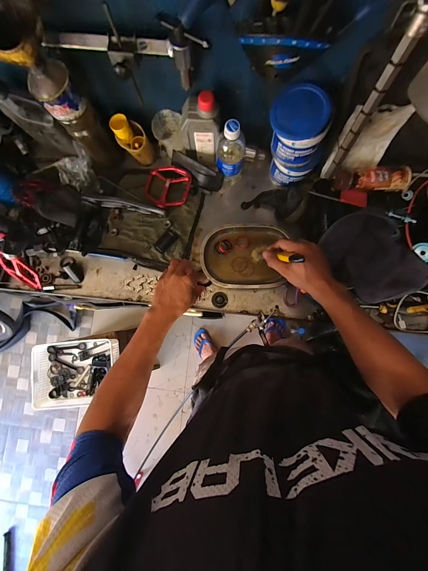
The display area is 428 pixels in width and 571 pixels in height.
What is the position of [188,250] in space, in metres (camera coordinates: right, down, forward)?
(-0.063, -0.087, 0.605)

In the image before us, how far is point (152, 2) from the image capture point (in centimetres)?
35.6

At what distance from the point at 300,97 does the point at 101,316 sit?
1404mm

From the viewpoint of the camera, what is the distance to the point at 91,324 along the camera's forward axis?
1.469 m

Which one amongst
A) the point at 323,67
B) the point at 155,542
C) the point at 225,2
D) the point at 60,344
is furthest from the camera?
the point at 60,344

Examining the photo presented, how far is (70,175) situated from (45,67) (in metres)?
0.257

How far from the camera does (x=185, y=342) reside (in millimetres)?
1420

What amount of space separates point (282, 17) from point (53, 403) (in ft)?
4.284

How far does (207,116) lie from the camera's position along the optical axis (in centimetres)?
47.0

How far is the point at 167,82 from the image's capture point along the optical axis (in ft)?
1.504

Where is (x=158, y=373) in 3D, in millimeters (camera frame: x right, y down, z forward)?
(-319, 509, 1408)

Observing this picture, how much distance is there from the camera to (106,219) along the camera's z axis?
618 millimetres

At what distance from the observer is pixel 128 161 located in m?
0.633

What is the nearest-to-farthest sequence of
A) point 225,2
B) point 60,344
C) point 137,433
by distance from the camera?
point 225,2
point 60,344
point 137,433

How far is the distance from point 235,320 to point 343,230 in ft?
2.997

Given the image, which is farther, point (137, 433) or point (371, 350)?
point (137, 433)

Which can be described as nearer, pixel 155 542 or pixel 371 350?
pixel 155 542

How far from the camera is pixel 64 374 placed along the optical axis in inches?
40.19

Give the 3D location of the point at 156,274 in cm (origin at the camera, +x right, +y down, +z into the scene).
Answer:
(-14.2, -2.6, 60.1)

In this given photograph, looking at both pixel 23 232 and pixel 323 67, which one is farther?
pixel 23 232

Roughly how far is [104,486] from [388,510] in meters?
0.329

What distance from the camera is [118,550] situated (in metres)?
0.186

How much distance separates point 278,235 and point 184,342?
3.295 ft
